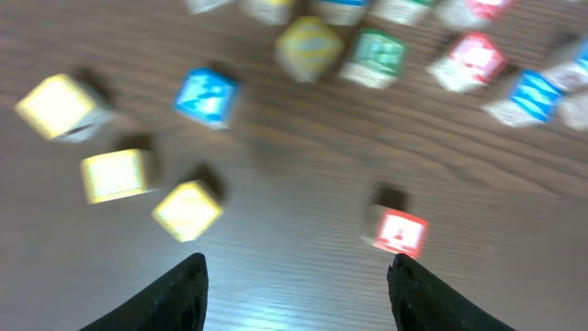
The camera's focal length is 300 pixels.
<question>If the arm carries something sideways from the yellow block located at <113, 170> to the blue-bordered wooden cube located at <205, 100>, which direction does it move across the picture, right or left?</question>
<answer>right</answer>
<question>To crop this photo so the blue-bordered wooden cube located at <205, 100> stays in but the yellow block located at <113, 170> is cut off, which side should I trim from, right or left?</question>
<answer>left</answer>
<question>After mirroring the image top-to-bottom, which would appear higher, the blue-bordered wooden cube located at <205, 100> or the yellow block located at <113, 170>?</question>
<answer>the yellow block</answer>
